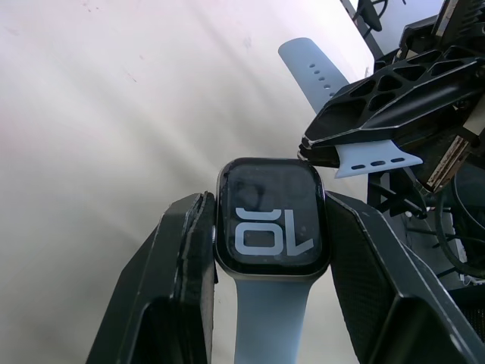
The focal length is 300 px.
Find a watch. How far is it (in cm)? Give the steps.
Pixel: (271, 242)
Edge pixels: (217, 260), (328, 260)
Span in pixels = 328 - 217 = 111 px
Physical span ≈ 3.1 cm
Distance from the camera = focal length × physical span / span in pixels = 300 × 3.1 / 111 = 8.4 cm
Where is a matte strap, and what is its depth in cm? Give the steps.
Pixel: (271, 307)
Edge pixels: (237, 321), (302, 323)
Span in pixels = √((302 - 237)² + (323 - 321)²) = 65 px
Physical span ≈ 2.0 cm
Distance from the camera = focal length × physical span / span in pixels = 300 × 2.0 / 65 = 9.2 cm
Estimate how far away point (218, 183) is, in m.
0.098
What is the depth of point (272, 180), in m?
0.096
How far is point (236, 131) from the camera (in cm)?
19.6
